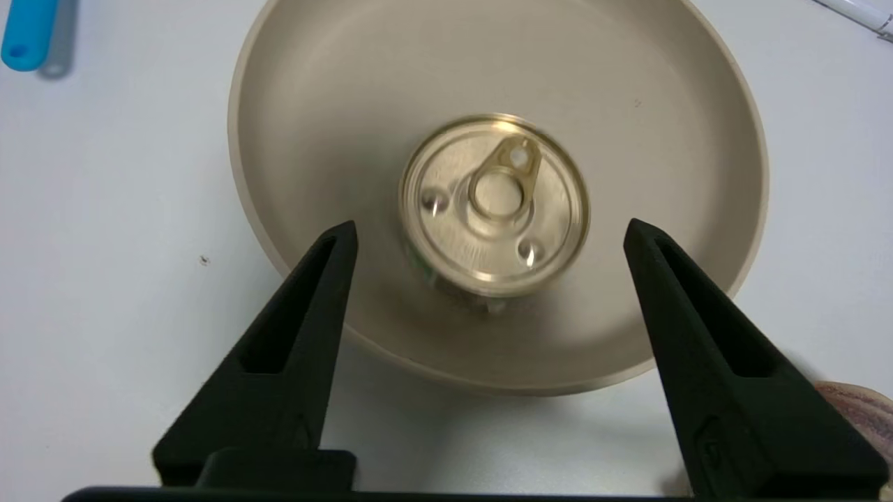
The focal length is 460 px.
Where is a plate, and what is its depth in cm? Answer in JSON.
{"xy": [314, 84], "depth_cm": 20.1}
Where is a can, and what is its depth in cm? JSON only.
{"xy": [495, 203], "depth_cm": 16.5}
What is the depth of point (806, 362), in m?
0.206
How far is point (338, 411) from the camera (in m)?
0.170
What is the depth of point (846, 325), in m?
0.216
